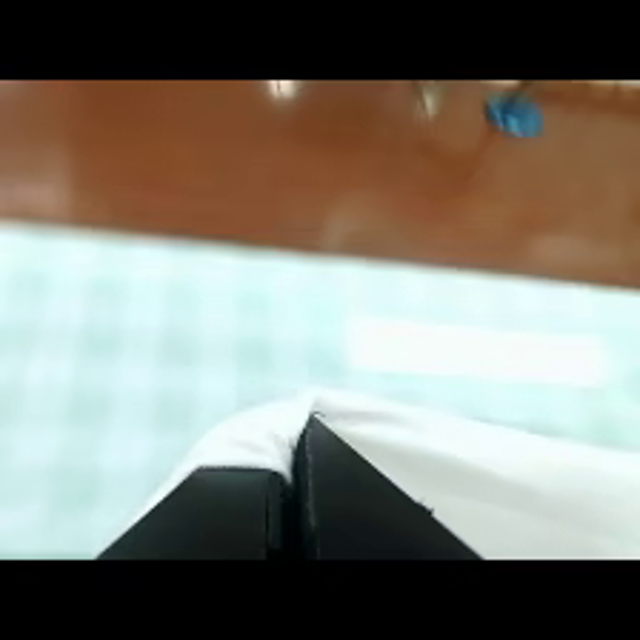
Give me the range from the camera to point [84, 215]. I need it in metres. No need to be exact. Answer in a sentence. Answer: The depth is 0.76 m.
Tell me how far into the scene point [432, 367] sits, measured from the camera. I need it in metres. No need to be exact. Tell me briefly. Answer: 0.74 m from the camera.
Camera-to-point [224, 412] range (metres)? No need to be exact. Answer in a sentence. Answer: I'd say 0.65 m.
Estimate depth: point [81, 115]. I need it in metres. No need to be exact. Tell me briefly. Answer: 0.86 m, roughly.
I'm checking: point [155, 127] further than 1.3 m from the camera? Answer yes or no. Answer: No.
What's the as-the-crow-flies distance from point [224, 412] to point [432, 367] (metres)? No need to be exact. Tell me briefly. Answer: Around 0.24 m.
